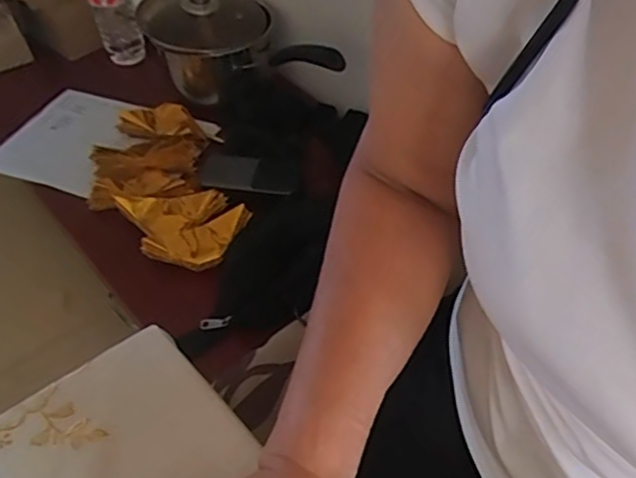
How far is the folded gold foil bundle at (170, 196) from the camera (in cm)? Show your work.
Edges: (94, 148), (222, 259)
Real span parallel to the image plane ≈ 23.0 cm
Span in the image = √((222 - 94)² + (259 - 148)²) = 169 px
Focal length ≈ 630 px
Distance = focal length × real span / span in the image = 630 × 23.0 / 169 = 85.7 cm
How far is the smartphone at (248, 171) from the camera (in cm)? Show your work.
Edges: (198, 168), (299, 181)
Real span parallel to the image plane ≈ 13.3 cm
Span in the image = √((299 - 198)² + (181 - 168)²) = 102 px
Distance = focal length × real span / span in the image = 630 × 13.3 / 102 = 82.1 cm
